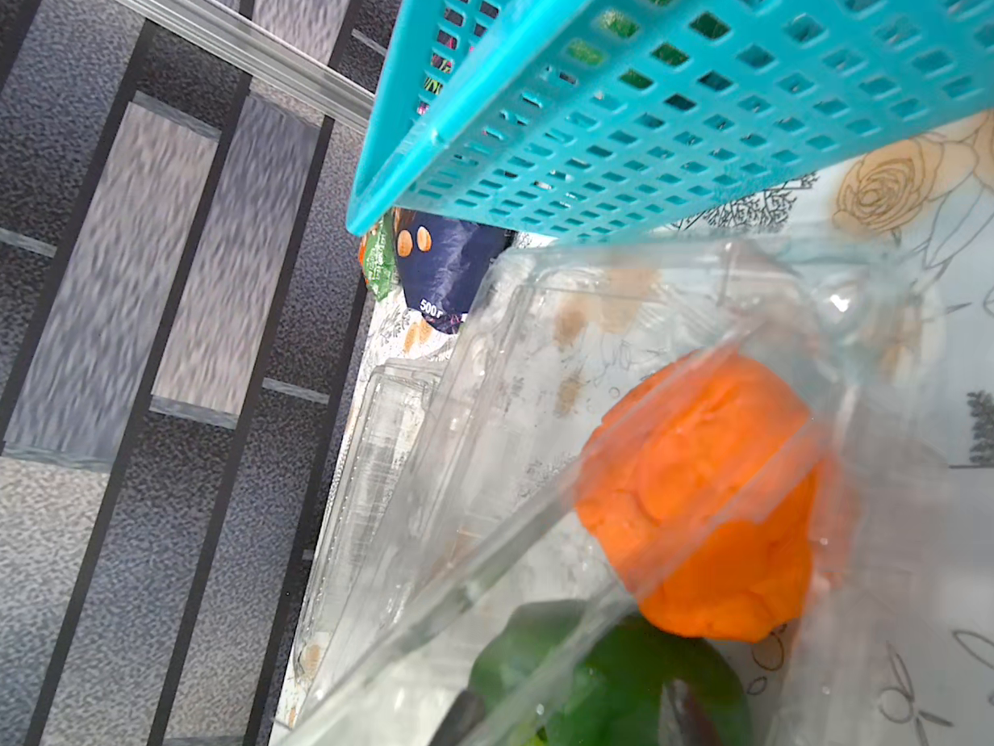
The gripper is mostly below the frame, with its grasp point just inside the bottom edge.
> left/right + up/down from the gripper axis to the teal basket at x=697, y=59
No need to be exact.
Right by 3 centimeters; up by 10 centimeters.
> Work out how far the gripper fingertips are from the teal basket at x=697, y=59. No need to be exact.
12 centimeters.
